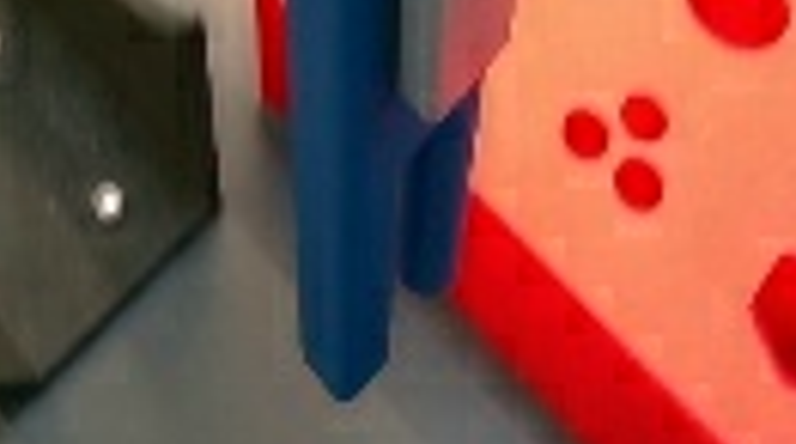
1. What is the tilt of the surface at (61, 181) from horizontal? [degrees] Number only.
2
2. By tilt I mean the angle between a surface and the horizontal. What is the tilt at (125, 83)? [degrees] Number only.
88
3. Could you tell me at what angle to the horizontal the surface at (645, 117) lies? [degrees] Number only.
1
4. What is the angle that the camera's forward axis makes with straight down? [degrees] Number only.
34
